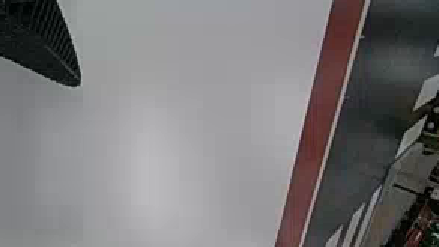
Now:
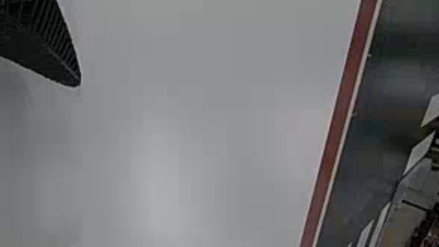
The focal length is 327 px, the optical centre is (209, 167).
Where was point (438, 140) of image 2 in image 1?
[430, 125]
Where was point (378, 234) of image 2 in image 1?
[369, 217]
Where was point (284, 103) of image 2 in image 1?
[260, 73]
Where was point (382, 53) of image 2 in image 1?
[374, 36]
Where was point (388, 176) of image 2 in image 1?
[380, 161]
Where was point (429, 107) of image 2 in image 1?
[421, 92]
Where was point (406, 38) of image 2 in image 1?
[400, 20]
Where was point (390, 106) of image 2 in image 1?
[382, 89]
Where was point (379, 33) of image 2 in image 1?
[373, 14]
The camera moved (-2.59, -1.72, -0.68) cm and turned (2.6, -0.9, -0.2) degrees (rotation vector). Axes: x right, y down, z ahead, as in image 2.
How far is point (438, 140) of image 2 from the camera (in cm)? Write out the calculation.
Same point in image 1: (430, 125)
Lens distortion: small
Corrected for the turn = (430, 125) rotated by (-2.6, 0.9, 0.2) degrees = (437, 140)
Disparity in x = 437 - 438 = -1 px, too small to triangulate
Depth ≈ 735.4 cm
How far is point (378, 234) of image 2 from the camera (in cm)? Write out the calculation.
Same point in image 1: (369, 217)
Lens distortion: small
Corrected for the turn = (369, 217) rotated by (-2.6, 0.9, 0.2) degrees = (377, 233)
Disparity in x = 377 - 378 = -1 px, too small to triangulate
Depth ≈ 614.5 cm
